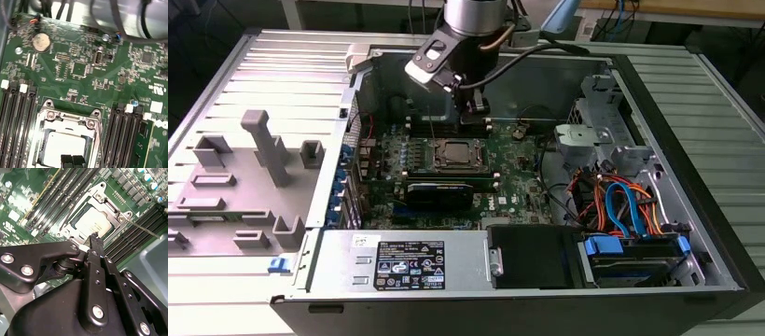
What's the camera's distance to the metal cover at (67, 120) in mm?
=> Somewhere near 212 mm.
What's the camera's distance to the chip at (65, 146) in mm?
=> Somewhere near 210 mm.
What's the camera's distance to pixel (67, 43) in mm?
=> Somewhere near 218 mm.
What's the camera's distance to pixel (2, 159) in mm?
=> Somewhere near 205 mm.
